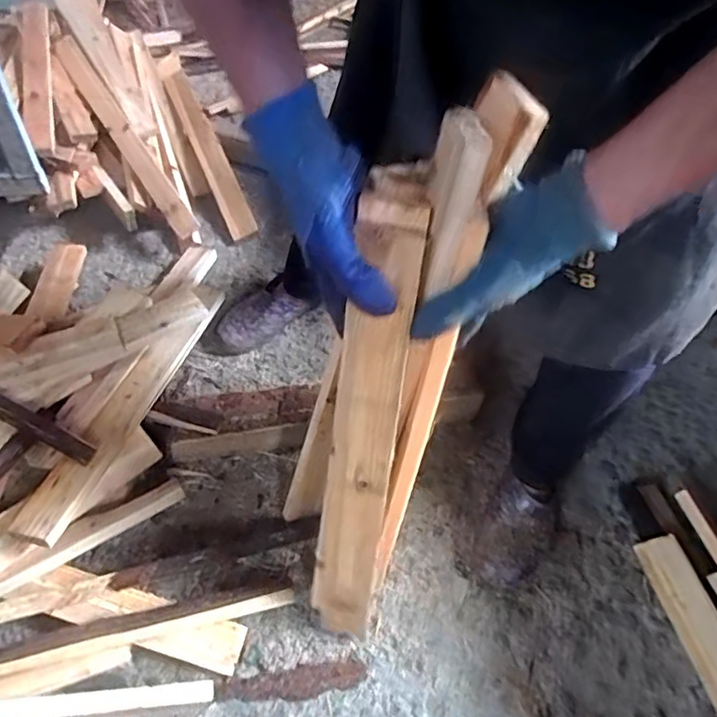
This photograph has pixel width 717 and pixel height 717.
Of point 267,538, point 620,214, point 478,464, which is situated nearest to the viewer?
point 620,214

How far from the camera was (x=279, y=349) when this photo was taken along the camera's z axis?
935 millimetres

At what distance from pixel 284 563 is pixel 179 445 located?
205 mm

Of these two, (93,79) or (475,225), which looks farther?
(93,79)

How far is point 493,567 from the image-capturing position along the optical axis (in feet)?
2.379

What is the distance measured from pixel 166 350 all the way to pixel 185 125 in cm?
62.7

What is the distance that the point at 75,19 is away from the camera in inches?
45.23

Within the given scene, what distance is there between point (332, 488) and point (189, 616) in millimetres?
226

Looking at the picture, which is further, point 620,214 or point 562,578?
point 562,578

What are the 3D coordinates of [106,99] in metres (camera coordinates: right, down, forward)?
(-0.483, -0.496, 1.066)

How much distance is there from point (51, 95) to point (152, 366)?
55.7 centimetres

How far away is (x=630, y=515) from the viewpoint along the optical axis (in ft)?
2.672

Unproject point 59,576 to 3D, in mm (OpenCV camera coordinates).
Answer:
(-332, 241, 618)

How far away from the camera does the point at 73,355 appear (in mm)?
678

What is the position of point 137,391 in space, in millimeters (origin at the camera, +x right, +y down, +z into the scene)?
(-296, 44, 748)

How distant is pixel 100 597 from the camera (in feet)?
2.010

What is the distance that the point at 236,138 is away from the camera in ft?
3.940

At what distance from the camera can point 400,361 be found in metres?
0.460

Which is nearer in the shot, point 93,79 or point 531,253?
point 531,253

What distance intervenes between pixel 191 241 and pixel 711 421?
92.2 centimetres

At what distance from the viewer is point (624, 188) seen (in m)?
0.360

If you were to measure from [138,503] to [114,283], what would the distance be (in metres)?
0.469

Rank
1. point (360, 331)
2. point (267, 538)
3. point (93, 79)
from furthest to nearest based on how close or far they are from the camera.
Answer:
point (93, 79) > point (267, 538) > point (360, 331)
